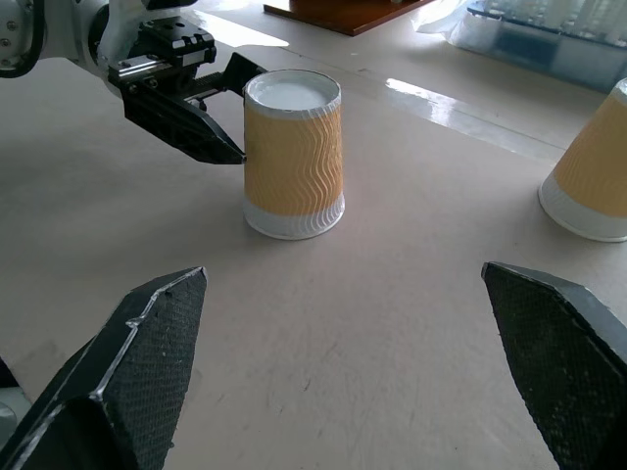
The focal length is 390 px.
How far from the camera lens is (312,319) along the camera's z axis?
217mm

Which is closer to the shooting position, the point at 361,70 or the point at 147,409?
the point at 147,409

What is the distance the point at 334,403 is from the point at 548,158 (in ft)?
0.881

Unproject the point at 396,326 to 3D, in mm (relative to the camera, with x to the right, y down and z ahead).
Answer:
(48, 50, 212)

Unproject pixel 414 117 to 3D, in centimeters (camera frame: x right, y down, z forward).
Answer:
(10.0, -11.1, 36.4)

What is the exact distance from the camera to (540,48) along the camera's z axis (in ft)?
1.384

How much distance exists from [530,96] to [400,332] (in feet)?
1.063

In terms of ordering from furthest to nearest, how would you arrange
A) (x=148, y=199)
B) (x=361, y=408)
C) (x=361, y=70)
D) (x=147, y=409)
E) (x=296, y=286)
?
(x=361, y=70), (x=148, y=199), (x=296, y=286), (x=361, y=408), (x=147, y=409)

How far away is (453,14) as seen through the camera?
0.468 metres

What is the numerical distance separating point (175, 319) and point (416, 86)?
1.303 ft

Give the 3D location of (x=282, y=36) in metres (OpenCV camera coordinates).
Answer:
(-0.034, -0.257, 0.497)

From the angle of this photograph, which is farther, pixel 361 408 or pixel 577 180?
pixel 577 180

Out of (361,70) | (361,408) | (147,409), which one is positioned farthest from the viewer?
(361,70)

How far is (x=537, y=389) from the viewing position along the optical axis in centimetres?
7.9

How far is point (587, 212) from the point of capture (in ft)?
0.838

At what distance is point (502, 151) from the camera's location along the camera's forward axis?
0.325 m

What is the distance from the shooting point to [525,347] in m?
0.083

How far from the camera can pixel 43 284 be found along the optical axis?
23.5cm

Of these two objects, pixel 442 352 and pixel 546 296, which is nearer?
pixel 546 296

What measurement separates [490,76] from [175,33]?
0.345 m

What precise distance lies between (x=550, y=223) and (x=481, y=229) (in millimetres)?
50

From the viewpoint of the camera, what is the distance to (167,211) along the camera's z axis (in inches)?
11.01

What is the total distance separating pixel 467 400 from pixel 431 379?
1.9cm
